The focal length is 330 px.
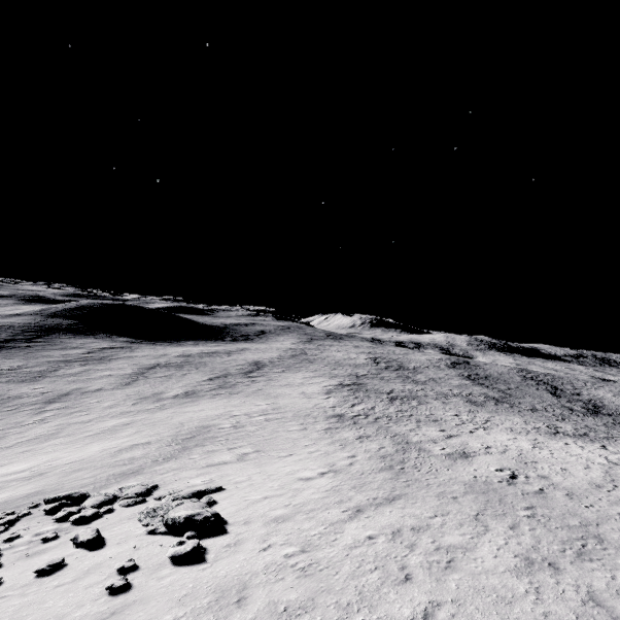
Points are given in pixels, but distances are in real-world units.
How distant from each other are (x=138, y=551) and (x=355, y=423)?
2183cm

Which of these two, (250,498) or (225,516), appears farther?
(250,498)

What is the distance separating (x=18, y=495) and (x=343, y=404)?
29022 millimetres

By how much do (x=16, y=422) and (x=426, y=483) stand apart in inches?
1604

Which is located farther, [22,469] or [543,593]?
[22,469]

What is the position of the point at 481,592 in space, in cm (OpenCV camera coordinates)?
(405, 671, 762)

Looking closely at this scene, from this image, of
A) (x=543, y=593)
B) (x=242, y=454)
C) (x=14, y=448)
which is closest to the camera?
(x=543, y=593)

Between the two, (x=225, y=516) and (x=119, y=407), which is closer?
(x=225, y=516)

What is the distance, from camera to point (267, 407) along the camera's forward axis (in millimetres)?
36791

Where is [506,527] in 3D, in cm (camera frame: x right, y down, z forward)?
(662, 741, 1090)

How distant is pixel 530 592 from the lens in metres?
7.65

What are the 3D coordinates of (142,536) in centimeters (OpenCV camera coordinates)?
(-581, 793, 1146)

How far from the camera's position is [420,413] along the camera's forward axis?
118 ft

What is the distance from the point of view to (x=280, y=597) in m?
7.66

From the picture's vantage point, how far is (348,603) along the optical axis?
24.3 ft

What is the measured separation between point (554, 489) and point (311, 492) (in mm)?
11155

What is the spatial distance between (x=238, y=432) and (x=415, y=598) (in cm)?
2195

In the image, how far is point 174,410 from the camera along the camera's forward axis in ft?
119

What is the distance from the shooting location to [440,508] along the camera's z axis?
12409 millimetres

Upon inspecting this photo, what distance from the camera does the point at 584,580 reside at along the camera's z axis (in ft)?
26.7

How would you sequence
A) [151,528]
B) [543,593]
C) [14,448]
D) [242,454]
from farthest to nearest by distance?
[14,448], [242,454], [151,528], [543,593]

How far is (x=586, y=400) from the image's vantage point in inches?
2324

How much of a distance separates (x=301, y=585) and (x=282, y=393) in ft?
120
